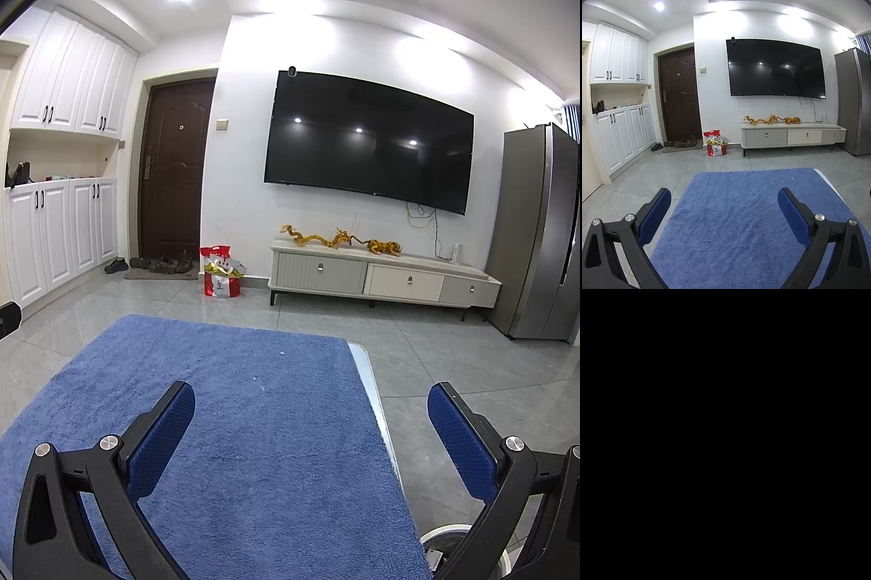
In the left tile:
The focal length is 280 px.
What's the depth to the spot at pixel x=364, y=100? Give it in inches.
Roughly 61.4in.
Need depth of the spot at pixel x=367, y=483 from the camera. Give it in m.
Roughly 0.256m.
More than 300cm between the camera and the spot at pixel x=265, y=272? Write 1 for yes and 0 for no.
0
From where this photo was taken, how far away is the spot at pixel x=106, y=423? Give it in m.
Roughly 0.297m.
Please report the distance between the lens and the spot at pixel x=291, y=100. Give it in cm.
Roughly 159.1cm.
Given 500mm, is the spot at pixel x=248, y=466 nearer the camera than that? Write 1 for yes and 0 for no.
1
